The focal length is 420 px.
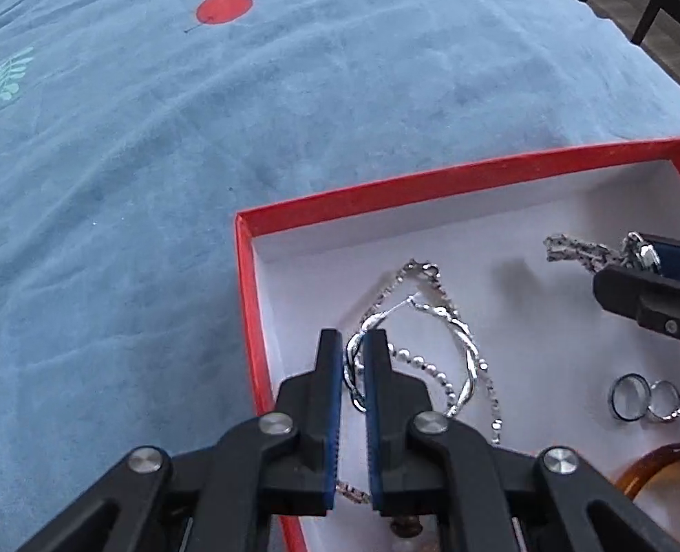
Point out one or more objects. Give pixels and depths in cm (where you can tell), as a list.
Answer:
- twisted silver hoop (464, 358)
- red-rimmed white tray (447, 178): 14.2 cm

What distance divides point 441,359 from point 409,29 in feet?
0.659

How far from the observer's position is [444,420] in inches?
3.23

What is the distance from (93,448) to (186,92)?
0.624 ft

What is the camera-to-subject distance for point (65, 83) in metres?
0.231

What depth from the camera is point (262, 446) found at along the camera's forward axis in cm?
7.5

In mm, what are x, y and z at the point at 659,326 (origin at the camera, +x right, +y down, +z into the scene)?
(104, 20, 109)

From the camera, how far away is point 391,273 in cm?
16.5

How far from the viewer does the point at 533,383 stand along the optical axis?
0.146m

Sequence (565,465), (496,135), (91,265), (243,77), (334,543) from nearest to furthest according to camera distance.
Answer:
(565,465), (334,543), (91,265), (496,135), (243,77)

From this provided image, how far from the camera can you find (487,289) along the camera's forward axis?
161 millimetres

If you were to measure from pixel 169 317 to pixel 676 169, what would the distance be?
0.240 meters

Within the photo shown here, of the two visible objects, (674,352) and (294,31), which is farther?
(294,31)

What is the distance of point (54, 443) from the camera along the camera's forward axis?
0.134m

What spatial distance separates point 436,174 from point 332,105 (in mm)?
91

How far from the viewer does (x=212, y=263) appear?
17.1 cm

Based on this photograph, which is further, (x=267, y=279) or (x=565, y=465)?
(x=267, y=279)

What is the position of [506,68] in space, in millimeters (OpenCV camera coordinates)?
(98, -120, 213)
